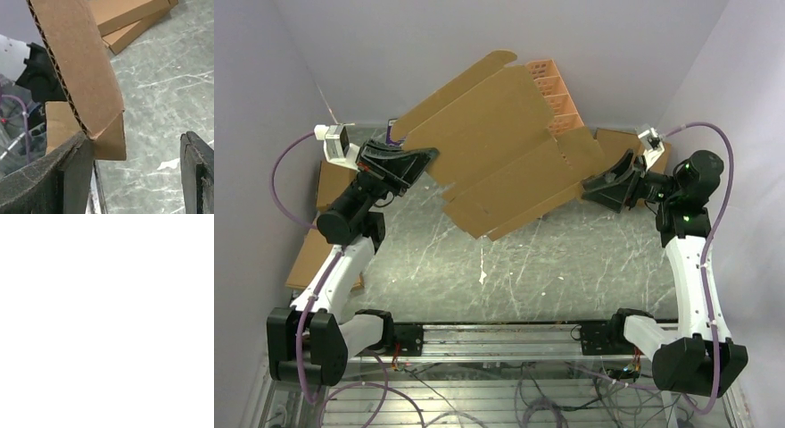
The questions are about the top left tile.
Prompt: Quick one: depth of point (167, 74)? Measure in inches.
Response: It's roughly 26.4 in from the lens.

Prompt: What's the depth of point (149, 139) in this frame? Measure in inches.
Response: Roughly 23.6 in.

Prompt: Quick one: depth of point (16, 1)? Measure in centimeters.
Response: Close to 89.6 cm.

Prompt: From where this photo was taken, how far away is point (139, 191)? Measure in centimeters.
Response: The depth is 54.9 cm.

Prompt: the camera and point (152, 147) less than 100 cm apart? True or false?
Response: true

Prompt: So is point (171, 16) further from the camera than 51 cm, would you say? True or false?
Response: true

